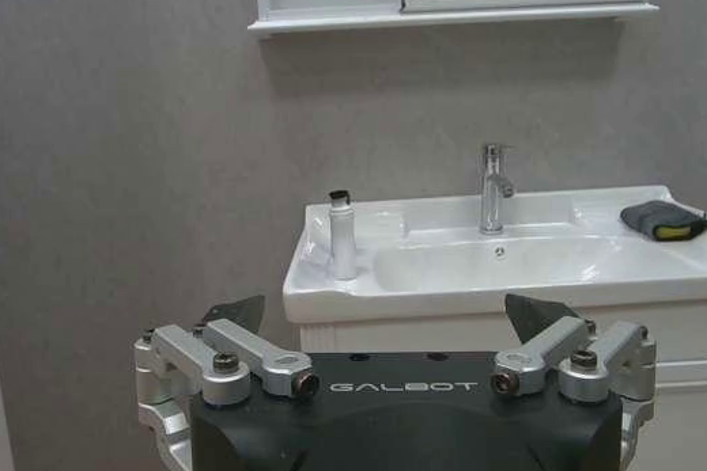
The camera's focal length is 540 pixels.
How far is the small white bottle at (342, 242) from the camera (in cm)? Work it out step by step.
Real size ≈ 14.9 cm
Endpoints: (341, 190), (344, 278)
Apparent size = √((344 − 341)² + (278 − 190)²) = 88 px
Depth = focal length × real size / apparent size = 540 × 14.9 / 88 = 91.4 cm
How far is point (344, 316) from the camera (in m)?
0.736
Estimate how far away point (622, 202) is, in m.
1.157
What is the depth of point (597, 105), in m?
1.164
